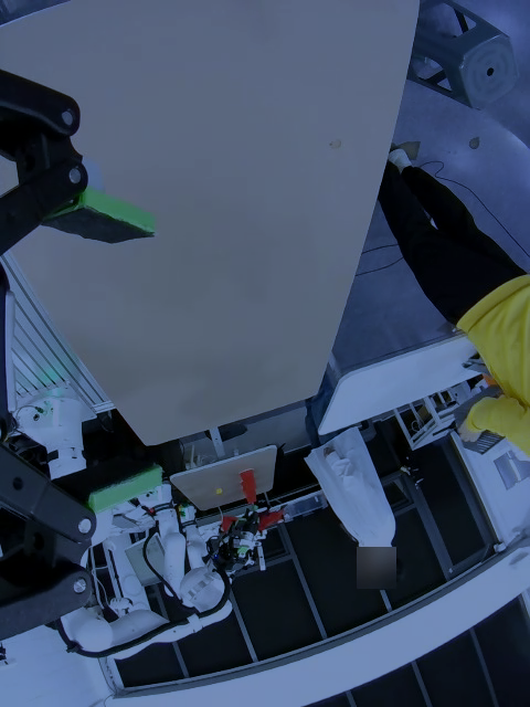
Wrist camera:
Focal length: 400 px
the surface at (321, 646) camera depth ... 3.3m
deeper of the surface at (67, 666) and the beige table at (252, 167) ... the surface at (67, 666)
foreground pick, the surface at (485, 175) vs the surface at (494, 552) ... the surface at (485, 175)
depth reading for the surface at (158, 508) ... 2.1m
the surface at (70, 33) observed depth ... 0.3m
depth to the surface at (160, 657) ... 3.3m
